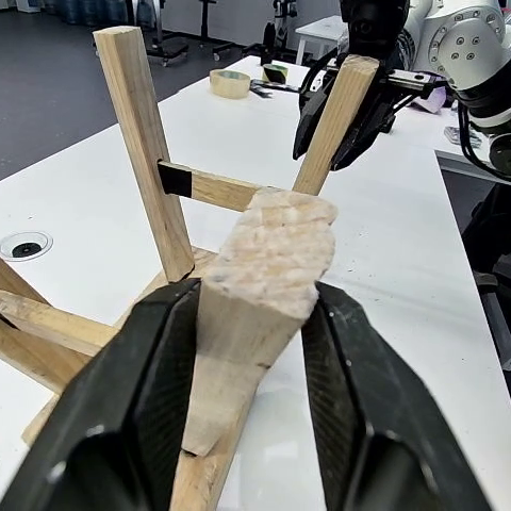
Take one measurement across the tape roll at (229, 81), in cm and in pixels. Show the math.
Actual size ≈ 11.7 cm
Edge pixels: (210, 84), (250, 84)
Size in the image = 250 - 210 = 40 px
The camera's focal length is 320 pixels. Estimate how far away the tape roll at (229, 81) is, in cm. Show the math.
Depth = focal length × actual size / size in the image = 320 × 11.7 / 40 = 93.6 cm
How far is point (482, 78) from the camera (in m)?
0.287
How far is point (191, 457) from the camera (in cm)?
20.1
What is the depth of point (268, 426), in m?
0.271
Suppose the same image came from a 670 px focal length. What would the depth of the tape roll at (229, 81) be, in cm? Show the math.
Depth = focal length × actual size / size in the image = 670 × 11.7 / 40 = 196.0 cm
